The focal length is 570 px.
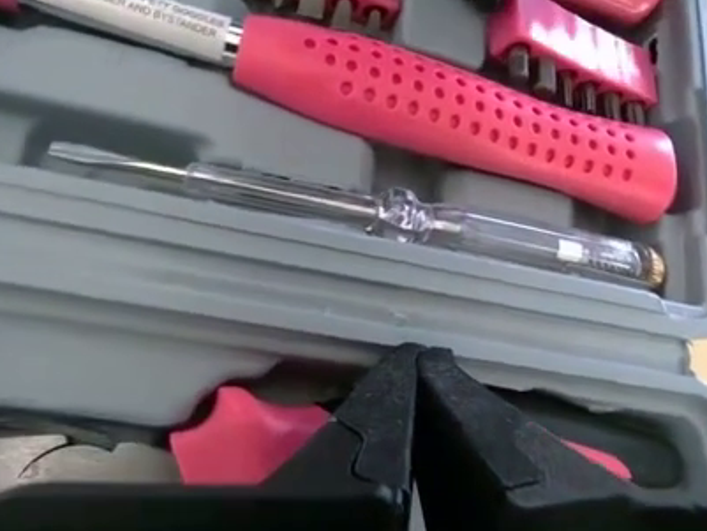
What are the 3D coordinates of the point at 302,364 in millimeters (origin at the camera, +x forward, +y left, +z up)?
(101, 9, -18)

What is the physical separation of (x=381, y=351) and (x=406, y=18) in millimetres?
75

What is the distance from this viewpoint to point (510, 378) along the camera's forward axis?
0.359 feet

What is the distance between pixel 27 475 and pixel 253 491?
7.4 cm

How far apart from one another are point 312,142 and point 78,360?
0.059 metres

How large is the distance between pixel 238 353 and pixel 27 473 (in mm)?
39

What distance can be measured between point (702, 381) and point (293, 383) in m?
0.085

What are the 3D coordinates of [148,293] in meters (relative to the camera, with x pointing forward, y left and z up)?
(0.093, 0.034, -0.005)

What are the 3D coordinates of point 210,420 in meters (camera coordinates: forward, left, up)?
(0.095, 0.024, -0.026)

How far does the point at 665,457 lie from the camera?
0.398 ft

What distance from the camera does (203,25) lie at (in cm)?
10.7

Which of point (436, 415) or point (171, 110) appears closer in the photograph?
point (436, 415)

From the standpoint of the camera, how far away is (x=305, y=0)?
4.89 inches

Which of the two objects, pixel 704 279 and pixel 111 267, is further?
pixel 704 279

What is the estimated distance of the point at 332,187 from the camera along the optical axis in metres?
0.110

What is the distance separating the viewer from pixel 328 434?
2.76 inches

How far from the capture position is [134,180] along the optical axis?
10.3 cm

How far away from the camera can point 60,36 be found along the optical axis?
0.341 ft

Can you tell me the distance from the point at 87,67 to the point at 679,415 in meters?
0.136

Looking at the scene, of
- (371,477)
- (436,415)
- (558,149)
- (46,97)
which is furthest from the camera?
(558,149)

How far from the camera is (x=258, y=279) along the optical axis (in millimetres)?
100

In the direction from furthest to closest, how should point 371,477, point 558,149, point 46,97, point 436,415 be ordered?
1. point 558,149
2. point 46,97
3. point 436,415
4. point 371,477
